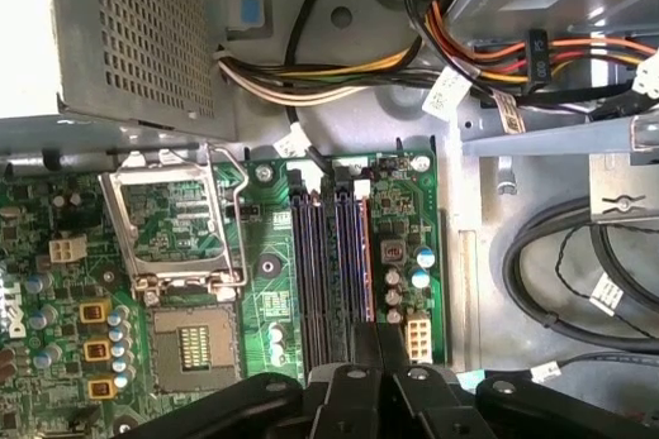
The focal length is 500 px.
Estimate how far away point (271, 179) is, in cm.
23.0
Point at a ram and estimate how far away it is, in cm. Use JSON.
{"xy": [366, 258], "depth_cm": 20.1}
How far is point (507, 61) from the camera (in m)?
0.206
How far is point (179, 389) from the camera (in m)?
0.235
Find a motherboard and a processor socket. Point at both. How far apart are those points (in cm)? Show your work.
Motherboard: pixel (271, 203), depth: about 23.0 cm
Processor socket: pixel (197, 340), depth: about 23.5 cm
Offset across the image: about 7.4 cm
Depth offset = 23.5 - 23.0 = 0.5 cm
Straight-line distance = sqrt(offset across the image^2 + depth offset^2) = sqrt(7.4^2 + 0.5^2) = 7.4 cm
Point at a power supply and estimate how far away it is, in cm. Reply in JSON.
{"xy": [137, 6], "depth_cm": 12.5}
